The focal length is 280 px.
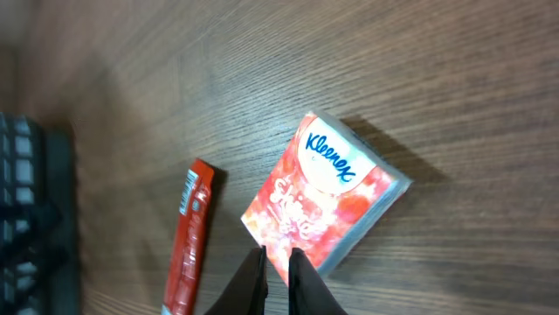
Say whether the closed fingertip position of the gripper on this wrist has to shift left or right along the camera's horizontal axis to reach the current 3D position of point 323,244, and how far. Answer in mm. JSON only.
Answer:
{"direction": "right", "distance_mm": 21}

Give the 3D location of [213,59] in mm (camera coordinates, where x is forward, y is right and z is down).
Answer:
(219, -49, -75)

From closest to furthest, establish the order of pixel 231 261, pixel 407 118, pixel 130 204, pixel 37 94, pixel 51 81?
pixel 407 118, pixel 231 261, pixel 130 204, pixel 51 81, pixel 37 94

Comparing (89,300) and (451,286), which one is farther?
(89,300)

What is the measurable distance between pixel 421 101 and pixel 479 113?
0.076 ft

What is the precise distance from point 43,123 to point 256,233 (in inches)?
20.97

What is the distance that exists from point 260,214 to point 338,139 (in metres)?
0.06

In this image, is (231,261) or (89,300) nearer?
(231,261)

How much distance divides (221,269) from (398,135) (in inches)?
5.98

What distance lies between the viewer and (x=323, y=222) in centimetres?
12.4

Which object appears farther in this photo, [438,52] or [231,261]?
[231,261]

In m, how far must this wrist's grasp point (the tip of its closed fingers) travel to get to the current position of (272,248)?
0.05

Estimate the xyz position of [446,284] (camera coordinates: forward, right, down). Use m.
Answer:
(0.121, 0.073, 0.055)

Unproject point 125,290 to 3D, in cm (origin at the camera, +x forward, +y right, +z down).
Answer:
(29.1, -15.7, 13.8)

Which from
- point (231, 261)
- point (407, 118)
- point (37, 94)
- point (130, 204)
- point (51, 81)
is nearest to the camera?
point (407, 118)

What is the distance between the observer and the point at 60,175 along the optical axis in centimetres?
38.6

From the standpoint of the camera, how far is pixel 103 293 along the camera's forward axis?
12.70 inches

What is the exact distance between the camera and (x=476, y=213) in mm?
115

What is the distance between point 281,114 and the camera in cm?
17.7

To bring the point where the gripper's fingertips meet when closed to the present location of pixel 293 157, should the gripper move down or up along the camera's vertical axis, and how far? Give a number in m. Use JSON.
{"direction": "up", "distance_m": 0.035}

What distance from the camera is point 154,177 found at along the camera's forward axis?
265 mm

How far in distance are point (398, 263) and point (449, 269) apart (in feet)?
0.07

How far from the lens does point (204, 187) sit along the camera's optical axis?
0.675 feet

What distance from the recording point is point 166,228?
25.0 centimetres

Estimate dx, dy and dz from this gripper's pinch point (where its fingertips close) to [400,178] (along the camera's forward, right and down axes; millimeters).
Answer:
(24, 52, -26)

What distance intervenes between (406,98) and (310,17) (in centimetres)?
7.6

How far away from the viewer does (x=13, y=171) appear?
1.137ft
